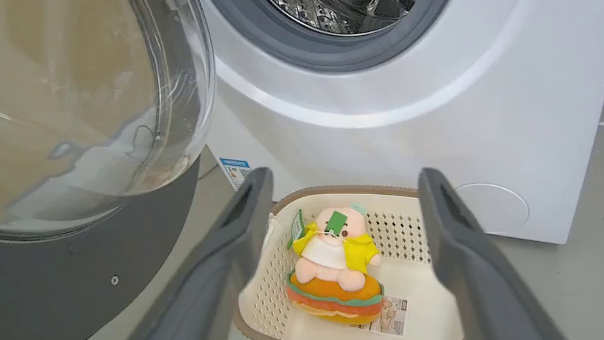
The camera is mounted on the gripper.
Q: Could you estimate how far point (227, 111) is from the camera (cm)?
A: 61.5
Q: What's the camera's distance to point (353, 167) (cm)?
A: 57.5
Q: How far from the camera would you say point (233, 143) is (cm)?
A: 67.2
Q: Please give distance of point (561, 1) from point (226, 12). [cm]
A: 39.8
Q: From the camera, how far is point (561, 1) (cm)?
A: 30.0
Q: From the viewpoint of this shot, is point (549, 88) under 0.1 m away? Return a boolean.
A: false
